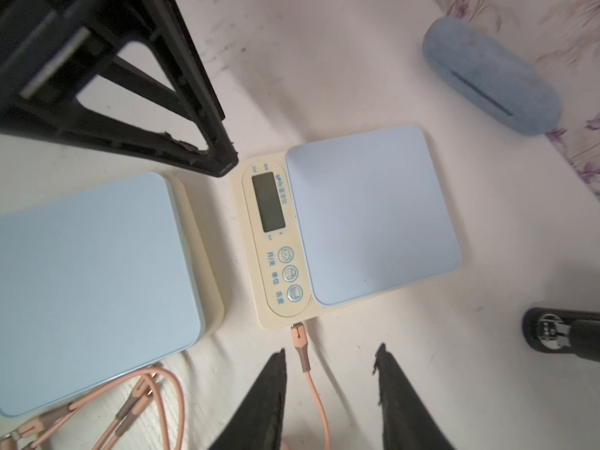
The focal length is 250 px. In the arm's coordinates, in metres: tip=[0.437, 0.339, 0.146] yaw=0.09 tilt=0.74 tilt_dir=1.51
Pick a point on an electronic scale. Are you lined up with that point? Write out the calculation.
Electronic scale: pixel (347, 231)
Spot straight below the gripper: (310, 328)
Offset right in the image ≈ 0.027 m
Offset up in the image ≈ 0.072 m
Image right, in the arm's axes = (cos(yaw), sin(yaw)) = (cos(0.09), sin(0.09)) = (0.996, 0.090)
Image up, in the arm's axes = (-sin(yaw), cos(yaw)) = (-0.090, 0.996)
Move = offset right · image right + offset up · image up = 0.027 · (0.996, 0.090) + 0.072 · (-0.090, 0.996) = (0.020, 0.074) m
Goal = tip + move = (0.437, 0.339) + (0.020, 0.074) = (0.457, 0.413) m
Distance to move = √(0.020² + 0.074²) = 0.077 m
Lined up (within 0.02 m)? 0.077 ≥ 0.02, so no
